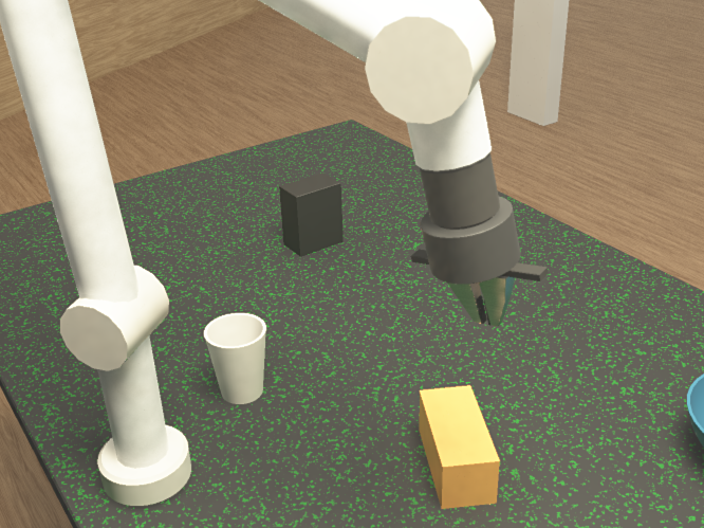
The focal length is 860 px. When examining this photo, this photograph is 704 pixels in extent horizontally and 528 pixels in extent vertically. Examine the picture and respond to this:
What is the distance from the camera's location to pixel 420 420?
2.965 feet

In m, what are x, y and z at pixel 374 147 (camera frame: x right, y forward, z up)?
(0.042, 1.605, 0.217)

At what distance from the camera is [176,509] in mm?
826

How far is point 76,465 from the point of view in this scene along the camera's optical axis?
883 mm

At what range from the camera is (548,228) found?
4.287ft

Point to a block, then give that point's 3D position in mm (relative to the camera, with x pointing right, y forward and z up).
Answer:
(458, 448), at (100, 813, -174)

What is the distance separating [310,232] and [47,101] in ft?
2.046

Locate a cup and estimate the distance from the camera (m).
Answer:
(238, 361), 0.924 m

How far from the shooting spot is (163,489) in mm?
826

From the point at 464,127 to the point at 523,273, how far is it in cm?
11.2

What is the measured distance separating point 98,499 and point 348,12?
0.552 m

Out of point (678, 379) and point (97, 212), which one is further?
point (678, 379)

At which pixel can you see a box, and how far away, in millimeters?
(311,214), 1231 millimeters

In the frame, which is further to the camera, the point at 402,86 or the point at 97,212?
the point at 97,212

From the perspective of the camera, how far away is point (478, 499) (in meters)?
0.818

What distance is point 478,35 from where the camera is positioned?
0.533 m

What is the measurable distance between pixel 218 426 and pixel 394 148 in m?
0.806

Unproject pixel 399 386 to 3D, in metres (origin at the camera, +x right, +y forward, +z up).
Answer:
(0.054, 0.982, -0.140)

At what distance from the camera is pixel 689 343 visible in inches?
40.93
